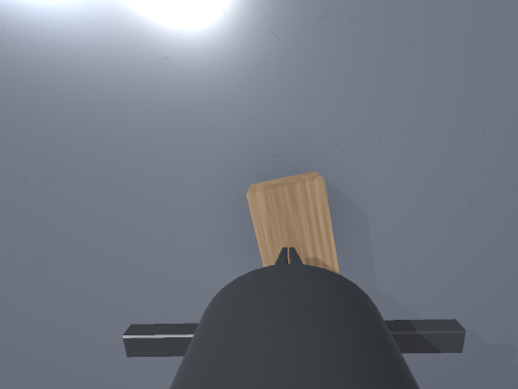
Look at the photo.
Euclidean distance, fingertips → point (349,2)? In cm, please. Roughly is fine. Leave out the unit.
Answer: 15
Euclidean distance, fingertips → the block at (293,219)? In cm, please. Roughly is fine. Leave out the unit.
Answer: 2
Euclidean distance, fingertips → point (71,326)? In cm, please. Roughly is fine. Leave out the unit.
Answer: 18
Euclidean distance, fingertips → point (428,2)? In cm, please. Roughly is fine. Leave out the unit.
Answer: 17
